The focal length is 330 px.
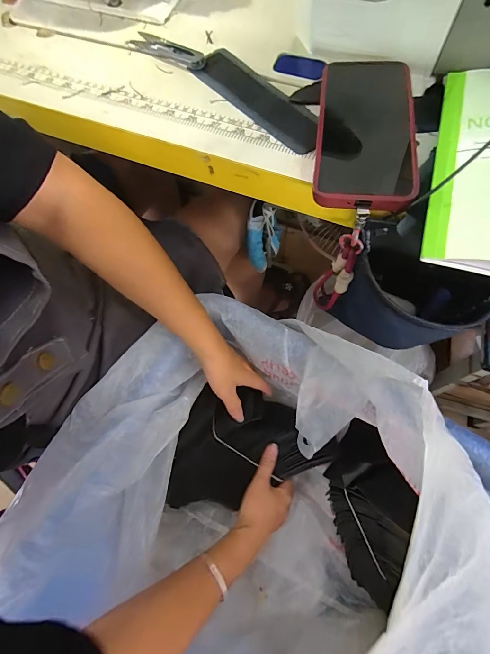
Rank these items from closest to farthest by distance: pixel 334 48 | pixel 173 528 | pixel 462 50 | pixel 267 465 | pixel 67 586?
pixel 462 50, pixel 334 48, pixel 67 586, pixel 267 465, pixel 173 528

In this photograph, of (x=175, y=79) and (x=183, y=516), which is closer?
(x=175, y=79)

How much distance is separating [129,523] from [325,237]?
511mm

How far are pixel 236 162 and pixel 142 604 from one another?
1.340ft

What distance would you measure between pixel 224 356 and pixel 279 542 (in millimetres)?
346

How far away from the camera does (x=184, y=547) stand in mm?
517

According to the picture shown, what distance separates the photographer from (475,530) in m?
0.175

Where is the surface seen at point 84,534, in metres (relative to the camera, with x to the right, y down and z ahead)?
(-0.165, 0.213, 0.368)

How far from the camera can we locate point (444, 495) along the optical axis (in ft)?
0.662

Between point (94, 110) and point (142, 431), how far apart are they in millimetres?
344

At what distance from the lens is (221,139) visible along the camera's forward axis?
0.296 m

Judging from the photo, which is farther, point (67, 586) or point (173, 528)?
point (173, 528)

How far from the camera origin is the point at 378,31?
0.273 metres

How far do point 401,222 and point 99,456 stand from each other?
364 millimetres

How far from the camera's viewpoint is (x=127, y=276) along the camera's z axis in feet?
1.064

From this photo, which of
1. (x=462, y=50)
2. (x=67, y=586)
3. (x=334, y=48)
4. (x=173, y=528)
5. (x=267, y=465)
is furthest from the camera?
(x=173, y=528)

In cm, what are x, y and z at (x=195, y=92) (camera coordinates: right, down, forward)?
(-5.0, -24.2, 32.4)

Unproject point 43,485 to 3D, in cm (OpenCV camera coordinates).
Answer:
(-19.2, 14.9, 33.8)

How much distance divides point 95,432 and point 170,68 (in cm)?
39.7

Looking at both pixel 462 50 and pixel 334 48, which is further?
pixel 334 48

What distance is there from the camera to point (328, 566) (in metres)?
0.520

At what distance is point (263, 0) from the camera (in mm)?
338

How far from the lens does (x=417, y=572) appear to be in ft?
0.630
